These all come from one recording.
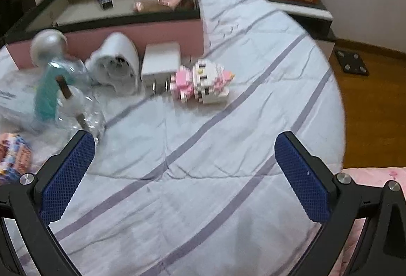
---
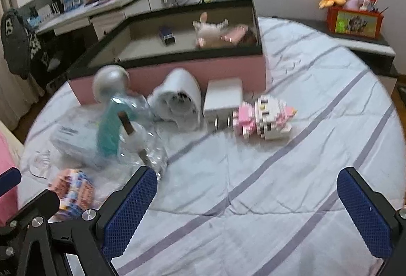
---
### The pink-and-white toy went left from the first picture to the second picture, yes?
No

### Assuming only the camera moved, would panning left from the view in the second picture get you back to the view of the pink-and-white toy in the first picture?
No

